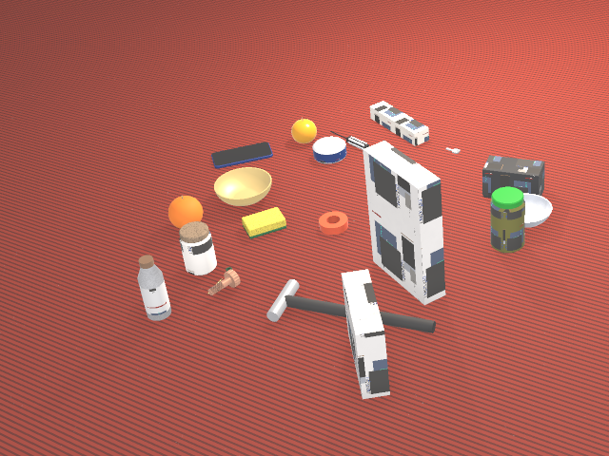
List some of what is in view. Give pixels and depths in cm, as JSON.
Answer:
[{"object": "bottle", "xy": [153, 290], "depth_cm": 208.5}, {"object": "bowl", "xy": [243, 186], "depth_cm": 251.0}]

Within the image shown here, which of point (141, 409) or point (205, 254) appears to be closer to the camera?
point (141, 409)

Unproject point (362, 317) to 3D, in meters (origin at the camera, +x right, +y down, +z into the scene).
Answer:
(0.103, 0.162, 1.821)

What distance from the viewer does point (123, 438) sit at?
186.4 centimetres

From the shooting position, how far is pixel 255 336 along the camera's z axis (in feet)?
6.740

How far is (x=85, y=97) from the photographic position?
3.030 m

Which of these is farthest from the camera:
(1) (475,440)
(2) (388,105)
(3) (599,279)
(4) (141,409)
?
(2) (388,105)

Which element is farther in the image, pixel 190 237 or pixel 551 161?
pixel 551 161

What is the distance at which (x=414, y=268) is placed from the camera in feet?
6.723

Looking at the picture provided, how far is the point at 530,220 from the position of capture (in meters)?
2.263

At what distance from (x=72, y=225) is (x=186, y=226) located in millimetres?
393

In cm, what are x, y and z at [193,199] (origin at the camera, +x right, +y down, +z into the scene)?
(-26.0, -6.8, 237.5)

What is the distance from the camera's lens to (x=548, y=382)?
1858mm

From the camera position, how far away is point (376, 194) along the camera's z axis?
2.072m

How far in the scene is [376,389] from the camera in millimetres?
1865

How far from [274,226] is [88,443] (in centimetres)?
70.2

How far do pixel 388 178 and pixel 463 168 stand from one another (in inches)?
20.91

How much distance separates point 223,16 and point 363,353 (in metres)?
1.891
